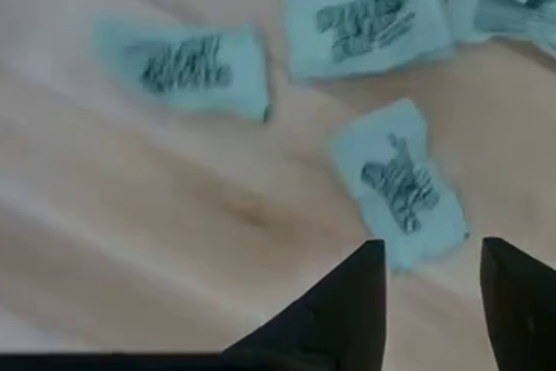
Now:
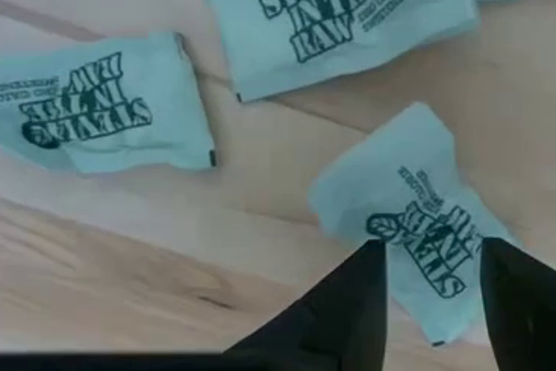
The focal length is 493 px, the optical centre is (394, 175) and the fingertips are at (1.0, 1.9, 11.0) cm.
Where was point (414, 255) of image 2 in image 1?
[389, 200]
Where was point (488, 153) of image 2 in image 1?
[447, 140]
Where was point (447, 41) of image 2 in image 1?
[431, 63]
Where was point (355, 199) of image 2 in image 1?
[356, 152]
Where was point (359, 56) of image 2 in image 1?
[373, 63]
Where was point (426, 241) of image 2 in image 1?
[399, 192]
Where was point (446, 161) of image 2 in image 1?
[419, 139]
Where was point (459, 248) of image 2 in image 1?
[420, 199]
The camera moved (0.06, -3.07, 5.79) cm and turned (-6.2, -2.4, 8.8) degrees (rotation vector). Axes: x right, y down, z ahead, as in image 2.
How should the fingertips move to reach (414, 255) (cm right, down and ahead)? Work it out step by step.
Match in image 1: (389, 200)
Lens distortion: small
Without the rotation = (389, 200) rotated by (6.2, 2.4, -8.8) degrees = (409, 146)
Parallax in y = 146 - 255 = -109 px
Pixels from centre = 146 - 175 = -29 px
Depth = (focal length × move down - pixels from centre × move ahead) / parallax = (493 × (-3.07) - (-29) × 5.79) / (-109) = (-1513.51 - (-167.91)) / (-109) = -1345.6 / (-109) = 12.3 cm
Right of the camera = (x - centre x) × depth / focal length = (414 - 394) × 12.3 / 493 = 0.5 cm
Down from the camera = (y - centre y) × depth / focal length = (255 - 175) × 12.3 / 493 = 2.0 cm
Offset = (right, down, depth) - fingertips = (0.5, 2.0, 12.3) - (1.0, 1.9, 11.0) = (-0.5, 0.1, 1.3) cm
Would closing now pinch that exact spot? maybe
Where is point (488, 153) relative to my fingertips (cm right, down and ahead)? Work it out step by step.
Match in image 1: (447, 140)
Lens distortion: small
Without the rotation = (447, 140) rotated by (6.2, 2.4, -8.8) degrees = (459, 76)
Parallax in y = 76 - 153 = -77 px
Pixels from centre = 76 - 175 = -99 px
Depth = (focal length × move down - pixels from centre × move ahead) / parallax = (493 × (-3.07) - (-99) × 5.79) / (-77) = (-1513.51 - (-573.21)) / (-77) = -940.3 / (-77) = 12.2 cm
Right of the camera = (x - centre x) × depth / focal length = (488 - 394) × 12.2 / 493 = 2.3 cm
Down from the camera = (y - centre y) × depth / focal length = (153 - 175) × 12.2 / 493 = -0.5 cm
Offset = (right, down, depth) - fingertips = (2.3, -0.5, 12.2) - (1.0, 1.9, 11.0) = (1.3, -2.4, 1.2) cm
Would closing now pinch that exact spot? no
